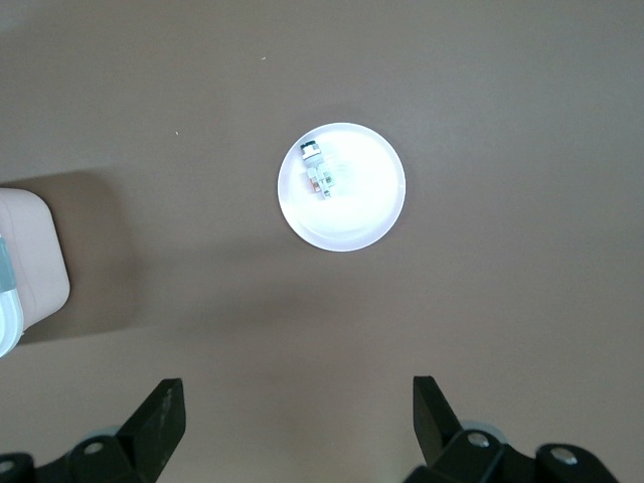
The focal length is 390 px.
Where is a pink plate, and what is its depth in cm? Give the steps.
Pixel: (367, 216)
Edges: (296, 142), (386, 232)
Apparent span = sqrt((386 - 296)^2 + (232 - 142)^2) = 127 px
Physical span: about 18.5 cm
Distance from the camera = focal length * physical span / apparent span = 390 * 18.5 / 127 = 56.8 cm
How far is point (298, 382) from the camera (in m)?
0.626
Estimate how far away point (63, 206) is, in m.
0.595
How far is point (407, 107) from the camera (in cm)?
55.6
